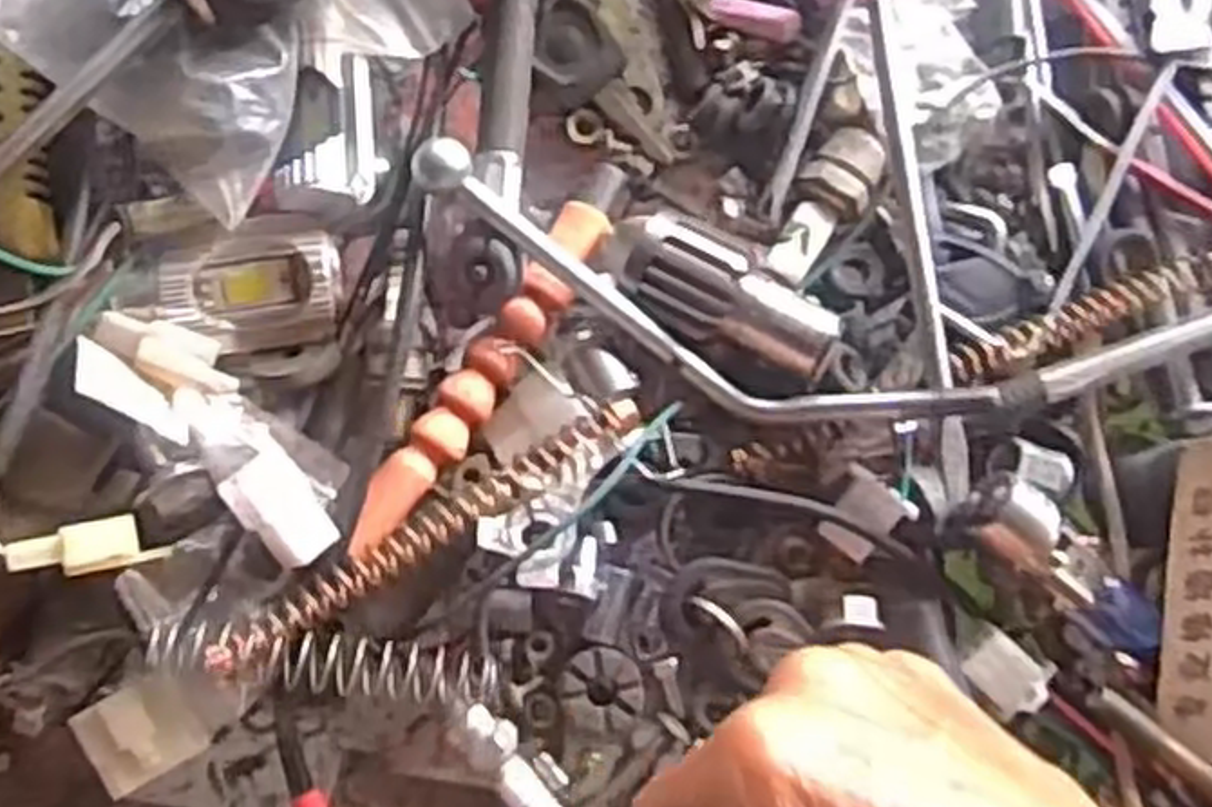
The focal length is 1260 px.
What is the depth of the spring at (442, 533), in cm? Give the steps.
Opposite edges: (207, 670), (636, 403)
Physical size: about 13.0 cm
Size in the image = sqrt((636 - 207)^2 + (670 - 403)^2) = 505 px
Depth = focal length * physical size / size in the image = 1260 * 13.0 / 505 = 32.4 cm
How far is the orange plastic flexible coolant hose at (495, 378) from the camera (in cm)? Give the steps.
Opposite edges: (602, 209), (355, 557)
Physical size: about 11.4 cm
Size in the image = sqrt((602 - 355)^2 + (557 - 209)^2) = 427 px
Depth = focal length * physical size / size in the image = 1260 * 11.4 / 427 = 33.6 cm
